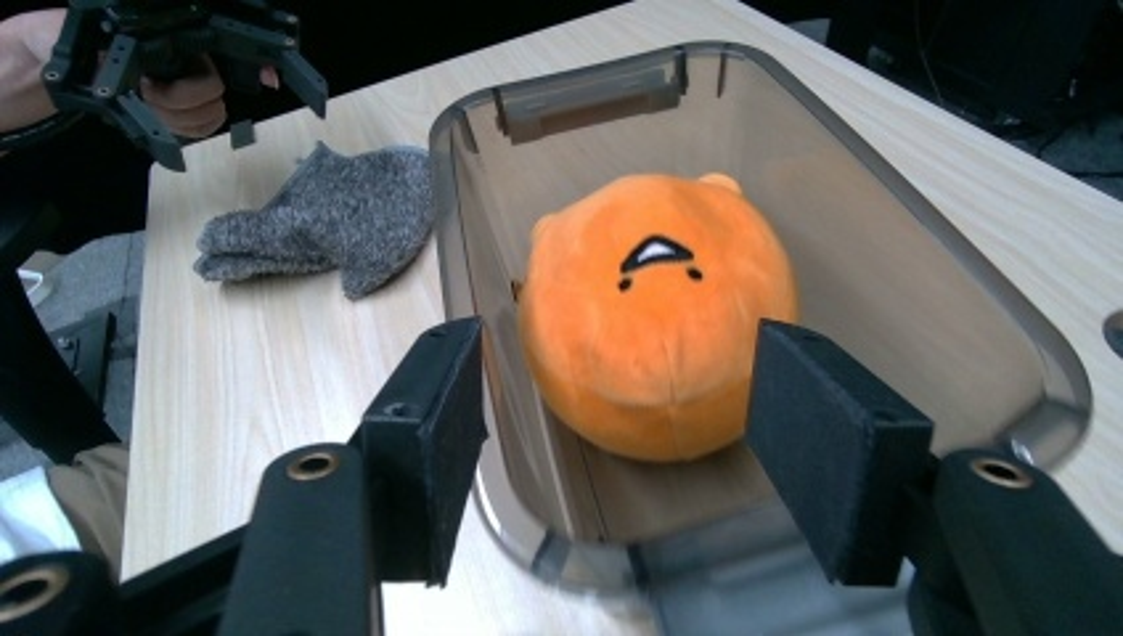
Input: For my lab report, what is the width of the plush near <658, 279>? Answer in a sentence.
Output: The true width of the plush near <658, 279> is 11.3 cm.
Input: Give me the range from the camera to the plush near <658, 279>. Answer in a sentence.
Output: In this image, the depth of the plush near <658, 279> is roughly 21.2 cm.
